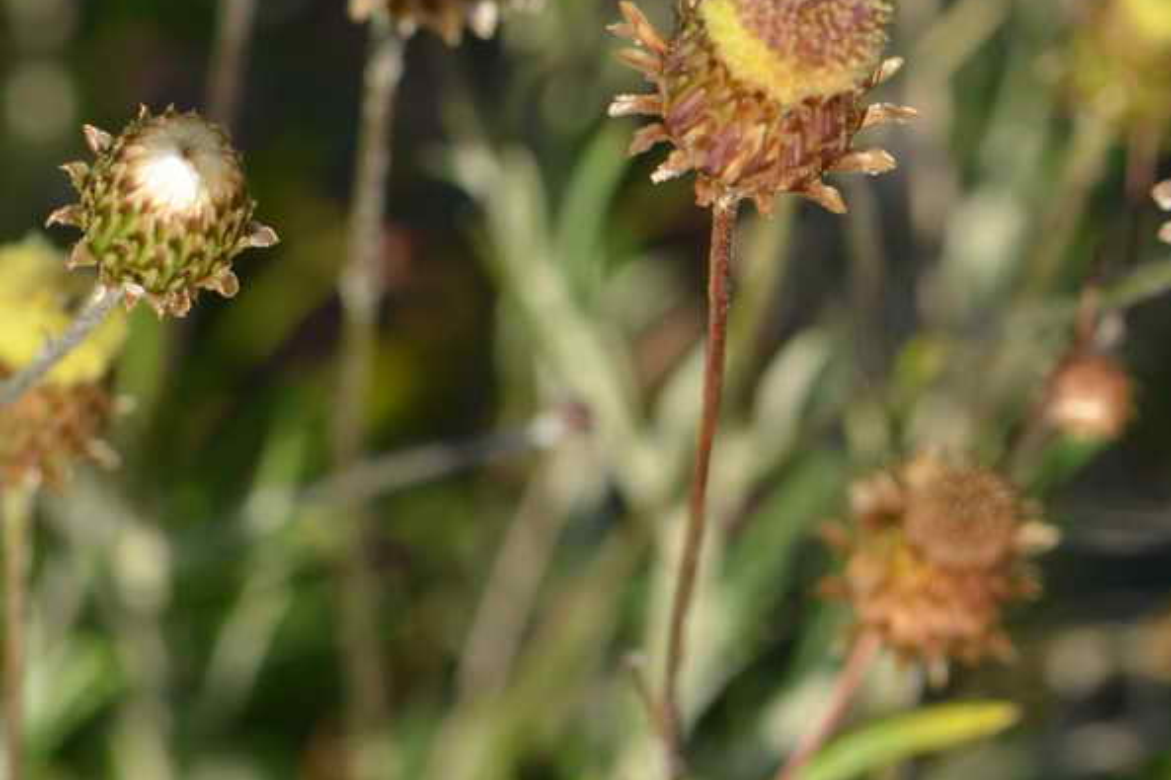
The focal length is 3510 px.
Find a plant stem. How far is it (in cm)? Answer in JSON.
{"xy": [360, 376], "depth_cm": 18.6}
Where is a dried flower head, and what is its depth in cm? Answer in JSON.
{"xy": [767, 68], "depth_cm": 14.9}
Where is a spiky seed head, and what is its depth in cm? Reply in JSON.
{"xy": [162, 210], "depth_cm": 15.0}
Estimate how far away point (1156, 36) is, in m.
0.187
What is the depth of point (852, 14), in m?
0.148
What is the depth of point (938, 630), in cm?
17.2
